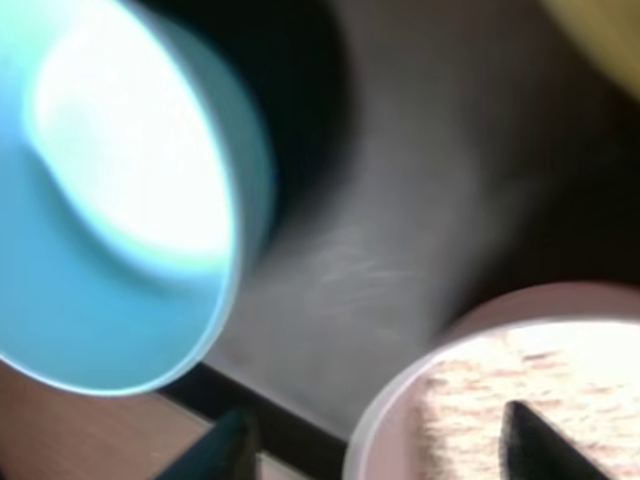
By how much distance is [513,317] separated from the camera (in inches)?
5.53

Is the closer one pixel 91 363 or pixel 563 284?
pixel 563 284

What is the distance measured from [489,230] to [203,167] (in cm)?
9.4

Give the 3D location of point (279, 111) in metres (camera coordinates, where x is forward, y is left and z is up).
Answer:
(0.169, 0.012, 0.040)

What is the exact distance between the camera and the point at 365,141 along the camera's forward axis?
163 millimetres

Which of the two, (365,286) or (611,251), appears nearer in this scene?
(611,251)

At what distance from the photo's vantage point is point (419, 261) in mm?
168

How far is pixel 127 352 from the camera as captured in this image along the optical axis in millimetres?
176

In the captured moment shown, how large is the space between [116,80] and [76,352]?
0.089 meters

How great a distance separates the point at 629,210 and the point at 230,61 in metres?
0.126

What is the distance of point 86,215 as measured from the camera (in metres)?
0.204

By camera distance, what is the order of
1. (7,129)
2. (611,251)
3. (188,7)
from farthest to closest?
1. (7,129)
2. (188,7)
3. (611,251)

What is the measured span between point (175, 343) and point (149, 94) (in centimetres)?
8.0

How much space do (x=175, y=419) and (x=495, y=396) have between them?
139mm

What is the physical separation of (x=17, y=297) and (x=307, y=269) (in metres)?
0.098

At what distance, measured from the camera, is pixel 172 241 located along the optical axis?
19.4 cm

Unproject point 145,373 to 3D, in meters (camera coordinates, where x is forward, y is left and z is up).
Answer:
(0.162, 0.051, -0.040)

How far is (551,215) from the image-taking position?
150mm

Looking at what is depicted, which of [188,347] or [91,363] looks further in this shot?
[91,363]

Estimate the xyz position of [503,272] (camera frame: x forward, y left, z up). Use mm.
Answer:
(160, -57, -10)

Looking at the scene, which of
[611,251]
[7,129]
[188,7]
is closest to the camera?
[611,251]

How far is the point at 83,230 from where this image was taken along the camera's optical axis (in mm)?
204

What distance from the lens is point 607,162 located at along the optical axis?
14.0 cm
